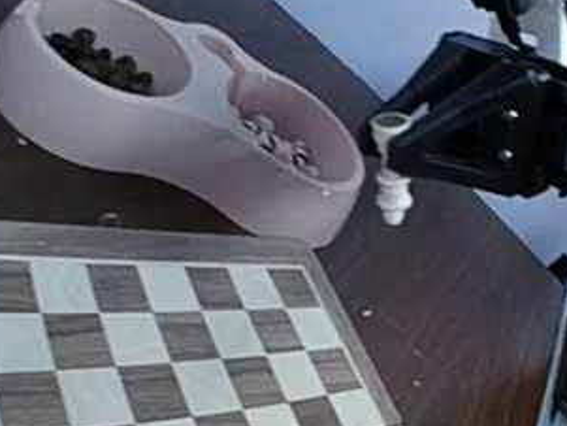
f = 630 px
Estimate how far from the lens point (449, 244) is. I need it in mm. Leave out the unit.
627
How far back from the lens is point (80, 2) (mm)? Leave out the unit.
441
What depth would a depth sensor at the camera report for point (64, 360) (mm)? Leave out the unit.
264
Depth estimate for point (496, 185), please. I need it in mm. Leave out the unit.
302
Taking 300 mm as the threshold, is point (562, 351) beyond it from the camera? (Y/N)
Y
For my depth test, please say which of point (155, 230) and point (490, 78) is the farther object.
point (155, 230)
